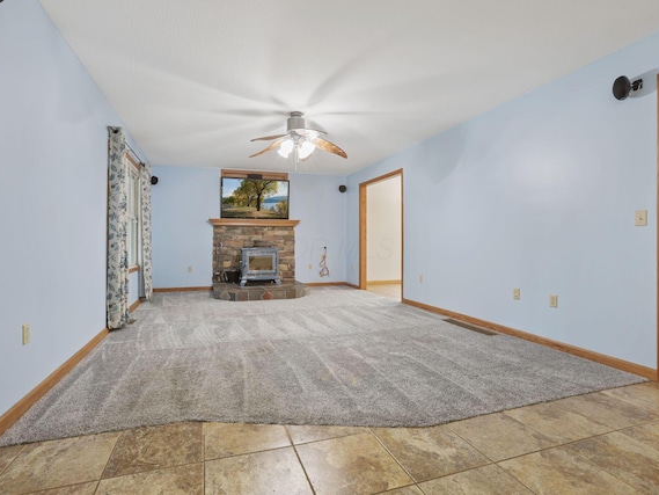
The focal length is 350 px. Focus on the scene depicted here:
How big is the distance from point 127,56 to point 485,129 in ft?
11.3

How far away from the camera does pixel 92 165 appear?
2987 mm

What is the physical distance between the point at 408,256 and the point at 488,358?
8.38 ft

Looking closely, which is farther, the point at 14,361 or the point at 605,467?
the point at 14,361

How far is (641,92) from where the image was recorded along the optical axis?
2.51m

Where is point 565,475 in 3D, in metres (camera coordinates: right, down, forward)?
(0.93, 0.90, 1.42)

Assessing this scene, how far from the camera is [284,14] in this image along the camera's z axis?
2.16 metres

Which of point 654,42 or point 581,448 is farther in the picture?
point 654,42

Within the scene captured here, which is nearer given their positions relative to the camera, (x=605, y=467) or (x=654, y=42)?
(x=605, y=467)

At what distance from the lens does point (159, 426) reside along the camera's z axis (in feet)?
5.66

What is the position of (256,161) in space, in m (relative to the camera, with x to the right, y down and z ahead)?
(-1.28, -1.49, 6.09)

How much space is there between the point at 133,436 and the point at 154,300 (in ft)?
13.6

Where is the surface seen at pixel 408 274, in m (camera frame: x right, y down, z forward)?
(1.16, 0.40, 5.24)

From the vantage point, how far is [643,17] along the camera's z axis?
7.42 feet

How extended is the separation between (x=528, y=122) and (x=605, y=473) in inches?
115

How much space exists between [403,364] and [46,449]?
83.3 inches

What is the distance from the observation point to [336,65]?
278 cm

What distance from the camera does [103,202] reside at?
130 inches

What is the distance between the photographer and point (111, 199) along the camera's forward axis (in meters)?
3.43

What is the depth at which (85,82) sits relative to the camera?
279 centimetres

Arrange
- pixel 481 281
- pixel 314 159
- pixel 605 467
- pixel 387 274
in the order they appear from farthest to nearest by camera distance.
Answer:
pixel 387 274
pixel 314 159
pixel 481 281
pixel 605 467

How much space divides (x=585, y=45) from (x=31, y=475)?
13.1 ft

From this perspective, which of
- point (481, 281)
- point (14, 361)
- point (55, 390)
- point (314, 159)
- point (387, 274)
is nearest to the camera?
point (14, 361)
